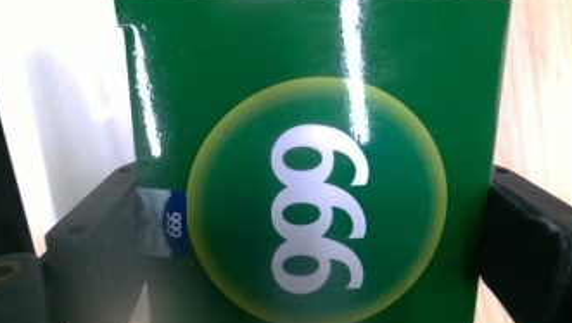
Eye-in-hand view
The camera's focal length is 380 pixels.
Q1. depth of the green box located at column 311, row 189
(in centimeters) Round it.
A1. 8 cm

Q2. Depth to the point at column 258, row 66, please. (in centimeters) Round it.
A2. 7 cm

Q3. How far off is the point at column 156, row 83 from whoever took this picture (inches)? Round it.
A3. 3 in

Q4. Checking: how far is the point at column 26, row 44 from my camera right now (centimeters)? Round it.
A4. 26 cm

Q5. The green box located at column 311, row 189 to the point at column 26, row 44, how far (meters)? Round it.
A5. 0.28 m

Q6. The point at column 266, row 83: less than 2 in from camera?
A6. no

